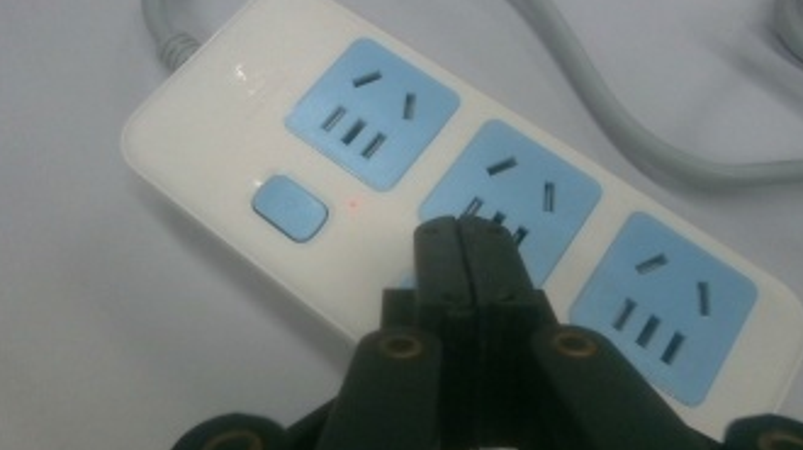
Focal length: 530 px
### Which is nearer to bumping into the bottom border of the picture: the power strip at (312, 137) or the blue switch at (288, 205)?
The blue switch

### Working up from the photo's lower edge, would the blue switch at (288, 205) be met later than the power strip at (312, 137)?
No

